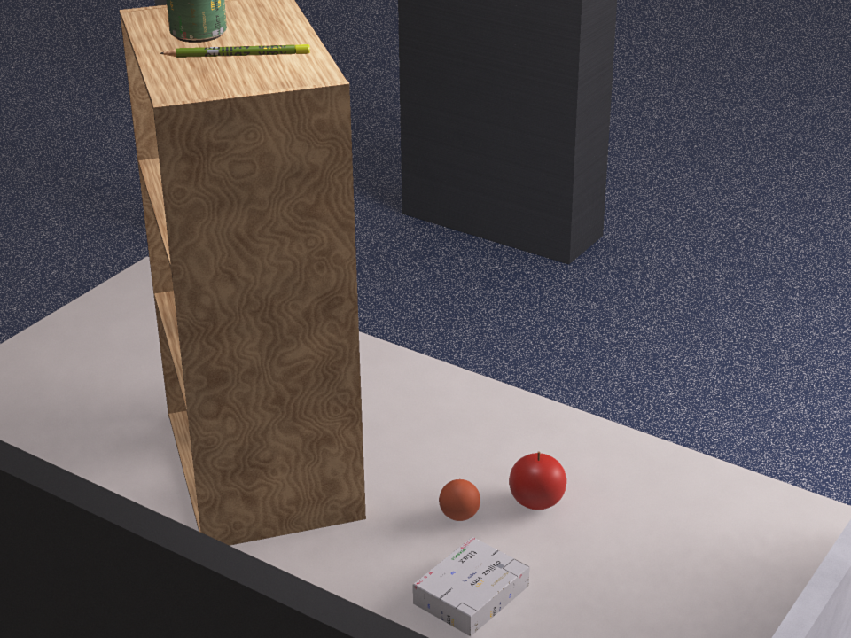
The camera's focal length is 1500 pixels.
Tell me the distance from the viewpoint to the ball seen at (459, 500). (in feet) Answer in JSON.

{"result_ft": 5.0}

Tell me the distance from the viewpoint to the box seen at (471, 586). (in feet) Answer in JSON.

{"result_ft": 4.7}

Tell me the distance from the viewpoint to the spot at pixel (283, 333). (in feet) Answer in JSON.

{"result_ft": 4.6}

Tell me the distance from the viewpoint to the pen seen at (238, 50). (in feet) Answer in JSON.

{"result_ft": 4.4}

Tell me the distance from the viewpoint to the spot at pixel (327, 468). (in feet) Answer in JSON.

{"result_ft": 4.9}

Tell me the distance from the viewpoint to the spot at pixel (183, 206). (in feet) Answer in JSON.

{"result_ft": 4.3}

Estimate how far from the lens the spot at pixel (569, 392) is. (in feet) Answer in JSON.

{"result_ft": 10.2}

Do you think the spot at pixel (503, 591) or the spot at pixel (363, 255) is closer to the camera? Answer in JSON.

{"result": "spot at pixel (503, 591)"}

